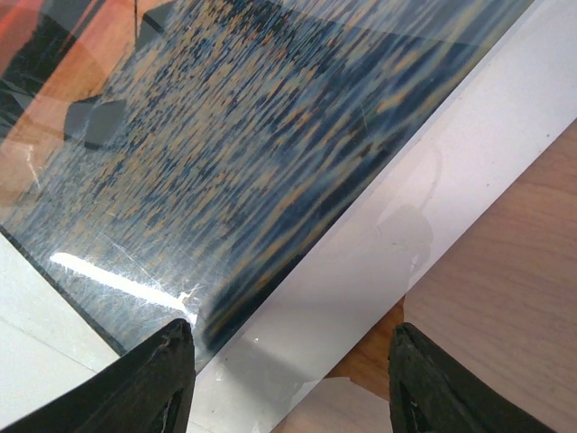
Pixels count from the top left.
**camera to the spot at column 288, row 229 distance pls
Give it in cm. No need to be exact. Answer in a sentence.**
The spot at column 288, row 229 lies at roughly 10 cm from the camera.

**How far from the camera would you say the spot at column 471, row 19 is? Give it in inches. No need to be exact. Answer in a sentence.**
From the viewpoint of this photo, the spot at column 471, row 19 is 4 in away.

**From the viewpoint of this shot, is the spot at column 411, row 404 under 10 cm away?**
Yep

